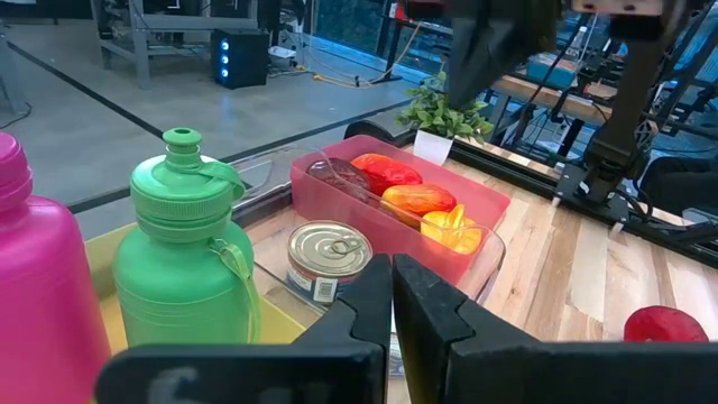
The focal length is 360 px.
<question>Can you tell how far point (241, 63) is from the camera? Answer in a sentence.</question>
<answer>The depth of point (241, 63) is 141.4 inches.</answer>
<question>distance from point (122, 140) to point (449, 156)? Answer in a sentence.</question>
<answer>The actual distance between point (122, 140) and point (449, 156) is close to 91.6 inches.</answer>
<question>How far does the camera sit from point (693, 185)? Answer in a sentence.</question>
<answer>The distance from the camera to point (693, 185) comes out to 69.7 inches.</answer>
